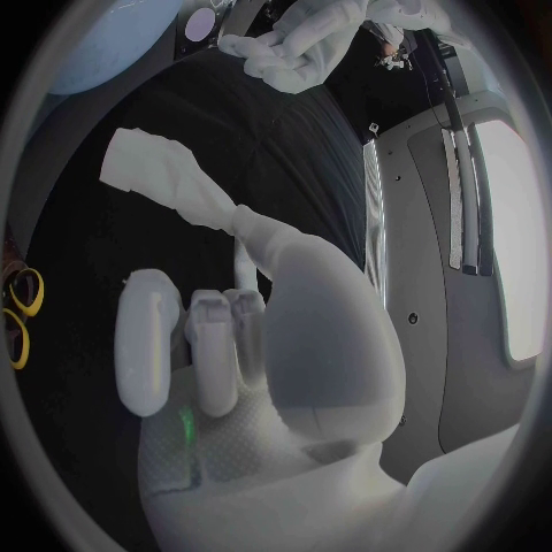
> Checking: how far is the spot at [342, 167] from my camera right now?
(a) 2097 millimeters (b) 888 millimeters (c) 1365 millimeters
(c) 1365 millimeters
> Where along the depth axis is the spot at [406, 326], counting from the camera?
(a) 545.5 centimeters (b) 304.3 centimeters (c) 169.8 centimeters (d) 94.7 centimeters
(d) 94.7 centimeters
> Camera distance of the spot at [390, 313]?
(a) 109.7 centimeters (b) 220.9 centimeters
(a) 109.7 centimeters
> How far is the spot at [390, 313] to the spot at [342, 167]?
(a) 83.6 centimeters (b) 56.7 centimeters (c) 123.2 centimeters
(c) 123.2 centimeters
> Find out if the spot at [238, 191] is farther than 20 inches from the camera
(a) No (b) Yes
(b) Yes
